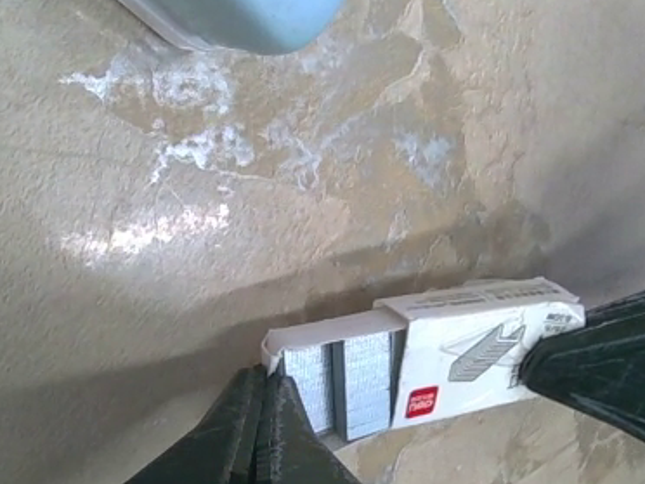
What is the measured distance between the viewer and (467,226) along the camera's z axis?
0.202m

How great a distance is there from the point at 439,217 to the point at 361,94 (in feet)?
0.151

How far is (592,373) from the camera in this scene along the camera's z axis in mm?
172

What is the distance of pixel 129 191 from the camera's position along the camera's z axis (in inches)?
5.37

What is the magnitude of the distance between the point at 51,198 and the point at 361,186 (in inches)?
3.03

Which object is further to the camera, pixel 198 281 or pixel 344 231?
pixel 344 231

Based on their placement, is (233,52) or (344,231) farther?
(344,231)

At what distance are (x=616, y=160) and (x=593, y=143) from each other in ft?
0.056

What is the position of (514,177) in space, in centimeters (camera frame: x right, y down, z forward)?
(5.8, -1.9, 21.0)

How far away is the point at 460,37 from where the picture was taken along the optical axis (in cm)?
18.2

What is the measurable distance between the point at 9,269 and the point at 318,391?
69 mm

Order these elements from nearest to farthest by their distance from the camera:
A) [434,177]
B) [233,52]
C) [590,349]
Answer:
[233,52] → [590,349] → [434,177]

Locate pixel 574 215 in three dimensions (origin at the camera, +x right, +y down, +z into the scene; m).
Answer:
(0.086, -0.009, 0.235)

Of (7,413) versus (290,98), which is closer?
(7,413)

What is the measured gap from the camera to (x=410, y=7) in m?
0.170

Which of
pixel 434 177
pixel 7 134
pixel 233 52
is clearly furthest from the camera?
pixel 434 177

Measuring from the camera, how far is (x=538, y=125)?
0.211 meters

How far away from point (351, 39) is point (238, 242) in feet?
0.179

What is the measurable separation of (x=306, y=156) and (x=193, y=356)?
0.053 metres

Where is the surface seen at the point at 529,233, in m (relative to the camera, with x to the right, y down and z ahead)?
(0.067, -0.003, 0.222)

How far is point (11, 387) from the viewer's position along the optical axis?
13.0 centimetres

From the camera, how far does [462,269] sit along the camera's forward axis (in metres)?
0.205

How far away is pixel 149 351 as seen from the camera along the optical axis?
0.483 feet
